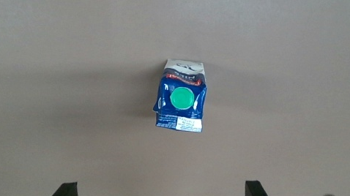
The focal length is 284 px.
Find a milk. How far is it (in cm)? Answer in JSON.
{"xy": [181, 96], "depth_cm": 40.7}
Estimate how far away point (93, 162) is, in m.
0.648
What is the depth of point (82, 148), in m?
0.641
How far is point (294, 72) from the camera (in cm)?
60.7
